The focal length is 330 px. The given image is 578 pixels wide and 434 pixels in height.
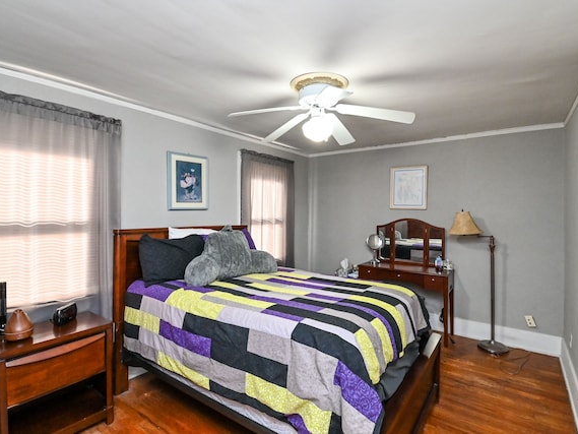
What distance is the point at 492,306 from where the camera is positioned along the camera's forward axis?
3.41 meters

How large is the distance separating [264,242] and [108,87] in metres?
2.37

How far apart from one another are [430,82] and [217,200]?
230cm

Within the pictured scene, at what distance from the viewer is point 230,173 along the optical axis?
3669 mm

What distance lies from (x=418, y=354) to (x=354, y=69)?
190 cm

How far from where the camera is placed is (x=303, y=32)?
5.28ft

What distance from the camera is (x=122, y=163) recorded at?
272 cm

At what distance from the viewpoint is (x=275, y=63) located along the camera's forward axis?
196 cm

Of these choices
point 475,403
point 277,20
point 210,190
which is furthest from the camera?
point 210,190

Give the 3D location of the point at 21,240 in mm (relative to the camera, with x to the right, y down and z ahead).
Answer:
(-1750, 153, 2137)

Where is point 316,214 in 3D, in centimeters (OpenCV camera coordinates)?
(42, -3, 498)

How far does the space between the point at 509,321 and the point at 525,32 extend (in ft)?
9.99

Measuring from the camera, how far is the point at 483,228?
365 cm

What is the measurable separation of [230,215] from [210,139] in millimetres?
853

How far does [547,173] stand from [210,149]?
3459 millimetres

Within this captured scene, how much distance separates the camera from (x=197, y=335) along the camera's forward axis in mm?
2007

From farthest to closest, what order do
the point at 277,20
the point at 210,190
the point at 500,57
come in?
the point at 210,190 → the point at 500,57 → the point at 277,20

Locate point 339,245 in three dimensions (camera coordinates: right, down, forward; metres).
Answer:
(0.73, 0.41, 4.73)

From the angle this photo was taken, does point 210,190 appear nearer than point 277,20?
No

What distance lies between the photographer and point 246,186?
3.80m

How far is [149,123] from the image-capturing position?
291cm

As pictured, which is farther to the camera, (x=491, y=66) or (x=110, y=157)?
(x=110, y=157)
